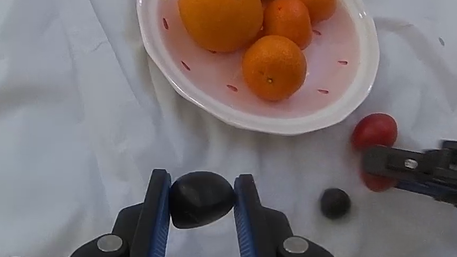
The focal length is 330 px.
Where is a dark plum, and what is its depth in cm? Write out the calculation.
Location: (202, 199)
Endpoints: (194, 171), (207, 224)
Span in pixels = √((207 − 194)² + (224 − 171)²) = 55 px
Physical span ≈ 2.0 cm
Depth = focal length × physical span ÷ span in pixels = 330 × 2.0 ÷ 55 = 12.0 cm
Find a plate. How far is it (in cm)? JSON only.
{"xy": [351, 99], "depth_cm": 22.1}
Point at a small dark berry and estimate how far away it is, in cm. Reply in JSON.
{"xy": [334, 203], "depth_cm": 20.7}
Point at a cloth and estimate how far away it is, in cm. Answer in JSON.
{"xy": [14, 27], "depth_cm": 20.5}
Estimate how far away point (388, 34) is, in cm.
27.0
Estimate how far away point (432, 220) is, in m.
0.20
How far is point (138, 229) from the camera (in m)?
0.08
